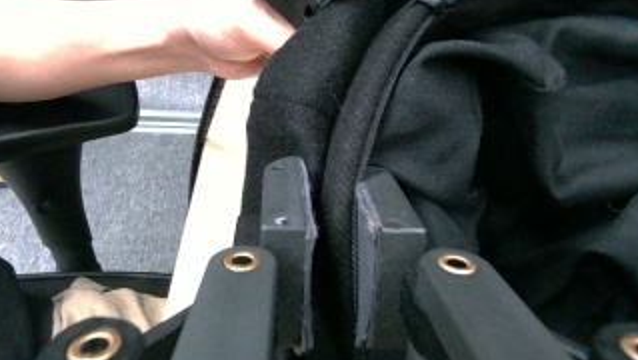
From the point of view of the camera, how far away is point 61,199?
0.457 meters

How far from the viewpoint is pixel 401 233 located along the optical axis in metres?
0.073

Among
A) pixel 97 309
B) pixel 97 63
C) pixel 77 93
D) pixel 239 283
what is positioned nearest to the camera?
pixel 239 283

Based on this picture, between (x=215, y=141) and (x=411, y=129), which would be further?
(x=215, y=141)

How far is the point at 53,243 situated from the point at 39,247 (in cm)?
62.0

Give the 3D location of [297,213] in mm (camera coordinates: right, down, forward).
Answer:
(-4, 6, 78)

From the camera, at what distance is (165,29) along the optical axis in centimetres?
27.5

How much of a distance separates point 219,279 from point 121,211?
111.9 cm

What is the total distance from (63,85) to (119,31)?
80mm

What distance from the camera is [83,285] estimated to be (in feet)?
1.437

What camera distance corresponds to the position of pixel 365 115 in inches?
3.49

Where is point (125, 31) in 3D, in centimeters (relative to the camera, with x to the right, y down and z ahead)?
(-13.5, -10.4, 28.7)

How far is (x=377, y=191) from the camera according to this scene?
0.087 m

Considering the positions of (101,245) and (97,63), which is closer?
(97,63)

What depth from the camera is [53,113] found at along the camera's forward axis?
1.169 feet

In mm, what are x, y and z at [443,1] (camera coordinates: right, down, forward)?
(26, -38, 93)

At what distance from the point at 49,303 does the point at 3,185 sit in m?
0.916

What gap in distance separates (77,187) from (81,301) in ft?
0.417

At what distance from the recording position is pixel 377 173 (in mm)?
96

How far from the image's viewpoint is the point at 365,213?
80 millimetres

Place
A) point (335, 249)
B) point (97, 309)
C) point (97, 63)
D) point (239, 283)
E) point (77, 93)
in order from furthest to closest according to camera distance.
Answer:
point (97, 309)
point (77, 93)
point (97, 63)
point (335, 249)
point (239, 283)

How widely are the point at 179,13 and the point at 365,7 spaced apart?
21.2cm

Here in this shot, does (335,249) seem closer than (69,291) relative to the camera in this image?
Yes
